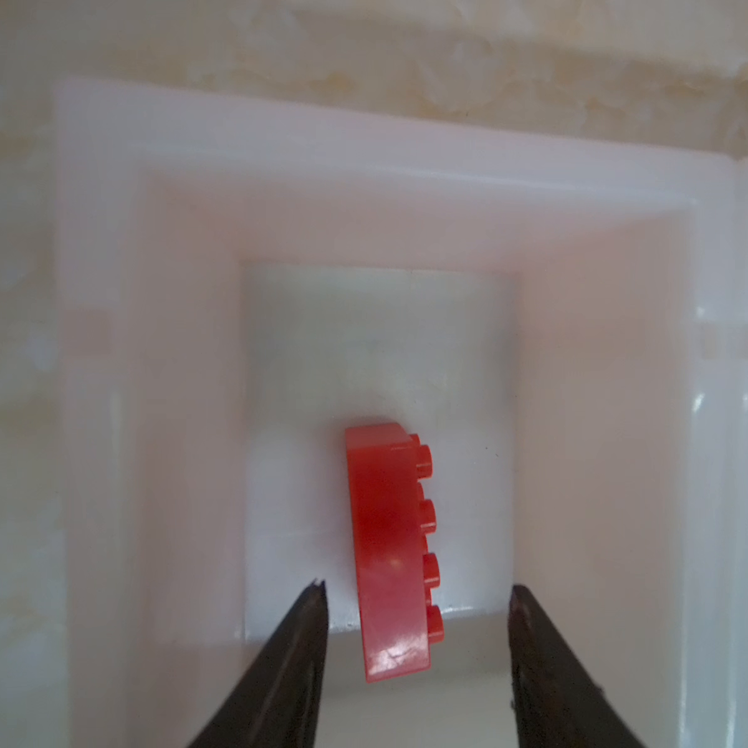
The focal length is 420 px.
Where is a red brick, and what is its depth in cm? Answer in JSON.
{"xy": [393, 550], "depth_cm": 11.9}
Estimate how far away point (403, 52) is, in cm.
14.8
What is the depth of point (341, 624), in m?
0.150
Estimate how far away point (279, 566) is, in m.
0.145
